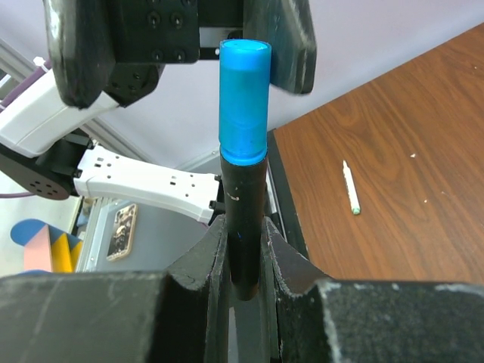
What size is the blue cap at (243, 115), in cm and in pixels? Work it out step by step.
True size ≈ 3.6 cm
Edge pixels: (243, 165), (245, 39)
Size in the image = √((245 − 243)² + (165 − 39)²) = 126 px
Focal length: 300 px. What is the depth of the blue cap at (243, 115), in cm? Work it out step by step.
Distance from the camera = focal length × true size / size in the image = 300 × 3.6 / 126 = 8.6 cm
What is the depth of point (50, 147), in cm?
34.5
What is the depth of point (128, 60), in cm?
13.7
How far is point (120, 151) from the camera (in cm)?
70.9
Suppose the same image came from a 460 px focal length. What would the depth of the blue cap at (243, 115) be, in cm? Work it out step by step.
Distance from the camera = focal length × true size / size in the image = 460 × 3.6 / 126 = 13.1 cm
